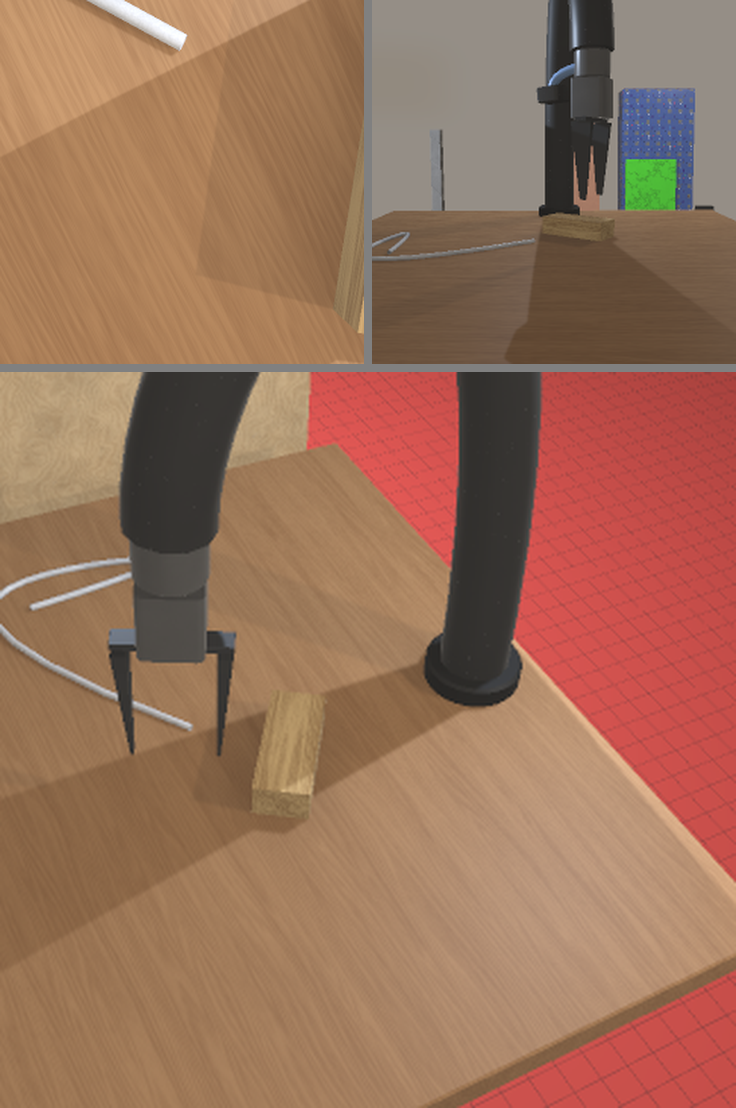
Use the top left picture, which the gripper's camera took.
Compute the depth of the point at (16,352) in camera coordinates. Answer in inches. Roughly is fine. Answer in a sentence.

The range from the camera to the point at (16,352) is 9 in.

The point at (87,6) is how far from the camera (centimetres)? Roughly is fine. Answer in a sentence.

The z-distance from the camera to the point at (87,6) is 22 cm.

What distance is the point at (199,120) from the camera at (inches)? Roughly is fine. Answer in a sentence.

Seen from the camera, the point at (199,120) lies at a depth of 9 in.

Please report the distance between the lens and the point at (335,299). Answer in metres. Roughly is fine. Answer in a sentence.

The estimated depth of the point at (335,299) from the camera is 0.22 m.

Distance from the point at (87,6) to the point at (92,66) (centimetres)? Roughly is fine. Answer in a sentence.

The straight-line distance between the point at (92,66) and the point at (87,6) is 2 cm.

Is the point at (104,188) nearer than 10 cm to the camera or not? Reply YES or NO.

NO

